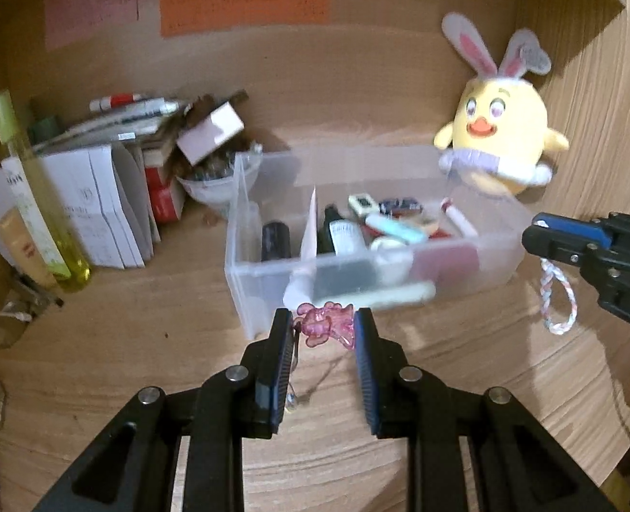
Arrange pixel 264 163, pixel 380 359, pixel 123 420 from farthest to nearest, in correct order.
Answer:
pixel 264 163, pixel 380 359, pixel 123 420

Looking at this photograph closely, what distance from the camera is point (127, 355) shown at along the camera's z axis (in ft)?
0.65

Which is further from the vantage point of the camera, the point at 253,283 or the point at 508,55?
the point at 508,55

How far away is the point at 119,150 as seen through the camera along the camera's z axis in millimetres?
204

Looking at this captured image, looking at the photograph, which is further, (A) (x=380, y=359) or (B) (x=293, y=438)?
(B) (x=293, y=438)

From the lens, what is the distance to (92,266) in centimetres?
26.7

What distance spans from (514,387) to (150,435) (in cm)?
23.9

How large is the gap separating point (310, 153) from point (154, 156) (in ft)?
0.53

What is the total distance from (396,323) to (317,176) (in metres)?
0.17

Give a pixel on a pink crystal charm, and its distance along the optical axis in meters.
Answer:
[327,325], 0.128 meters

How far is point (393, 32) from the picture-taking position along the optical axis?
0.31 metres

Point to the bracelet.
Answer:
(558,303)

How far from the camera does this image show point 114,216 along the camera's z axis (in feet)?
0.74

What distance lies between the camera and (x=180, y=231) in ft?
1.04

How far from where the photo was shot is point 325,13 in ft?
0.91

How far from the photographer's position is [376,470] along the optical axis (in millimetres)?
145

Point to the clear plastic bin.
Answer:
(479, 265)

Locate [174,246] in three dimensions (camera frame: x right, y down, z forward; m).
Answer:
(-0.154, -0.009, 0.297)

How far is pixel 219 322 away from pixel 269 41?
0.32 metres

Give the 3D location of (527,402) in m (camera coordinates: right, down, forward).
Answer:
(0.163, 0.116, 0.164)

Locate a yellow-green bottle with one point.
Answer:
(42, 221)
